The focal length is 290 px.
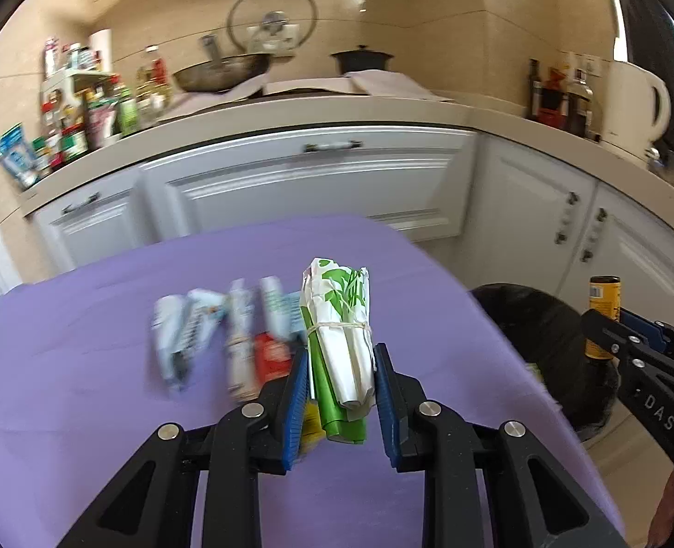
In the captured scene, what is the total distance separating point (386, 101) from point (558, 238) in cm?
47.1

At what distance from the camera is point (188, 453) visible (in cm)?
5.9

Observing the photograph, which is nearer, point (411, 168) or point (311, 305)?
point (311, 305)

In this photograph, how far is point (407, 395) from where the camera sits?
8.6 centimetres

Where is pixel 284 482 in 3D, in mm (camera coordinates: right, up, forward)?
(-31, -119, 129)

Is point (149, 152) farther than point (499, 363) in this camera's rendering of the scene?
Yes

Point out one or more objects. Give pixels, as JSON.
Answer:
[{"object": "purple worktop", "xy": [104, 437]}]

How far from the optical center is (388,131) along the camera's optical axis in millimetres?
551

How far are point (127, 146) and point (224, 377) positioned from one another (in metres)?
0.545

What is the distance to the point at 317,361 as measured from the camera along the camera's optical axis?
0.112 metres

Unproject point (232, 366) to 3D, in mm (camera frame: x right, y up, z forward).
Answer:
(-77, -67, 191)

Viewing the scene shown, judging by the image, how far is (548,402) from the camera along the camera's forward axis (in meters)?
0.152

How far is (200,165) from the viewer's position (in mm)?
480

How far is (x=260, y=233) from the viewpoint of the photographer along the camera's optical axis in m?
0.368

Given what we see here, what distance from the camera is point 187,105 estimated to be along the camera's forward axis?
54.1 centimetres

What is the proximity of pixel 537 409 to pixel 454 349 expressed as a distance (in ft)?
0.275

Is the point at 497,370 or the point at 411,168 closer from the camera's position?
the point at 497,370

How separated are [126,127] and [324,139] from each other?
23.75 inches
